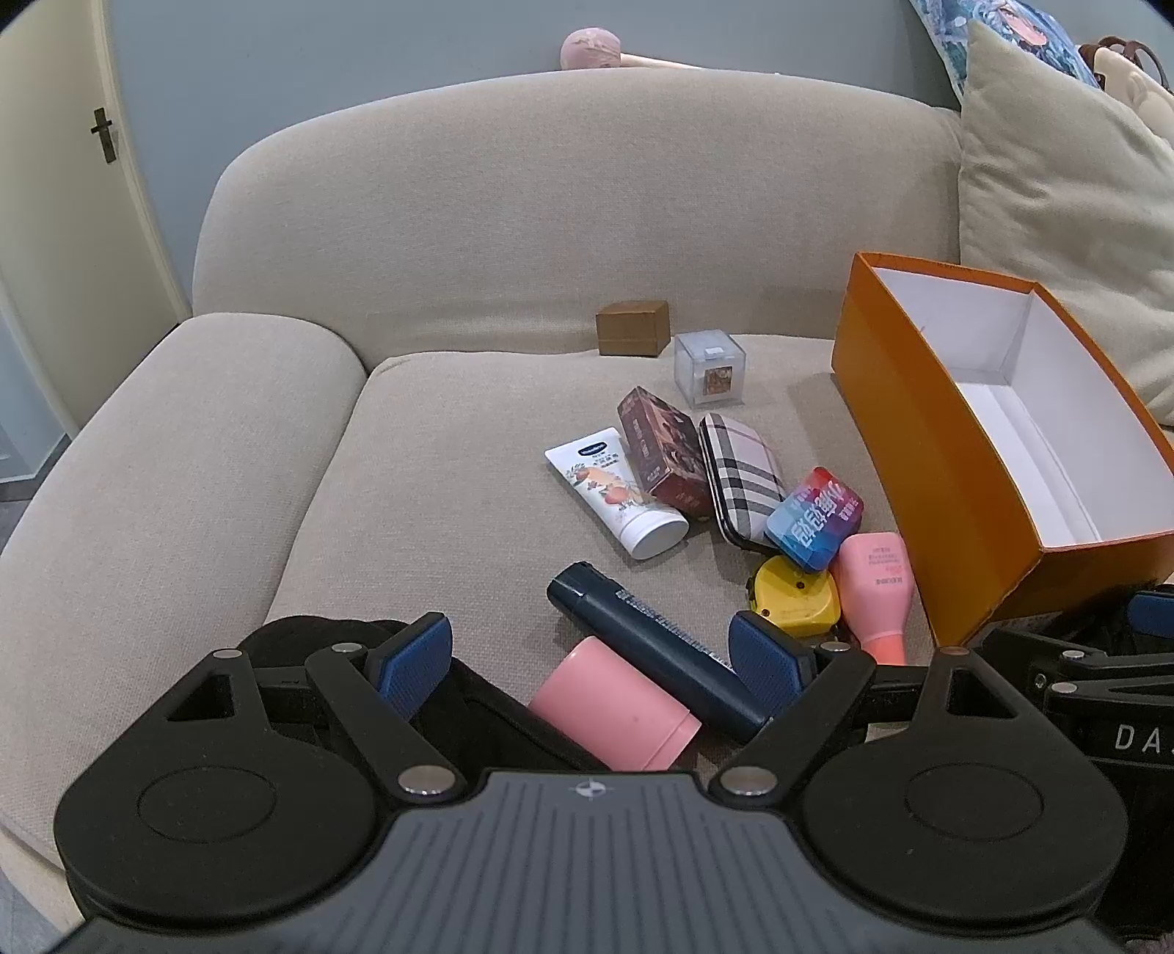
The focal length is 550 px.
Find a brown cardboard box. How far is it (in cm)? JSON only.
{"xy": [625, 326], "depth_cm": 49.4}
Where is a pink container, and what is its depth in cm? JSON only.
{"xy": [596, 700], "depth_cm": 23.1}
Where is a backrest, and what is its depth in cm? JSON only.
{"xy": [475, 216], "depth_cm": 50.8}
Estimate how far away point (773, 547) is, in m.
0.307
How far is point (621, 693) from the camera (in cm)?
23.3
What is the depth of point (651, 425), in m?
0.344
